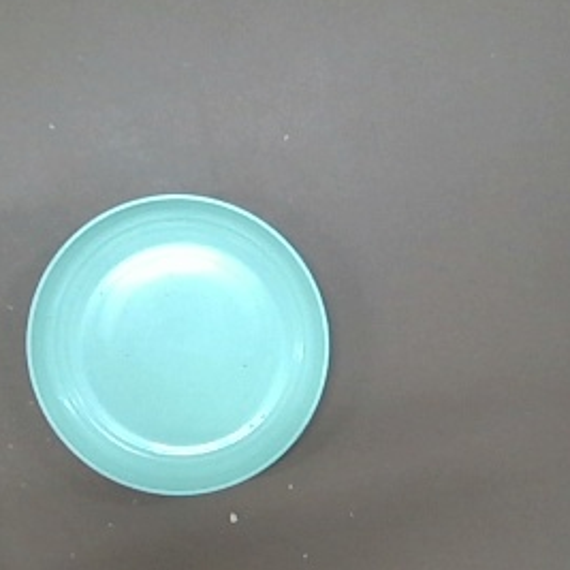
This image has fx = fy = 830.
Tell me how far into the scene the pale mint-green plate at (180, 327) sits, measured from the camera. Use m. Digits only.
0.562
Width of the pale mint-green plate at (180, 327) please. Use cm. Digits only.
19.8
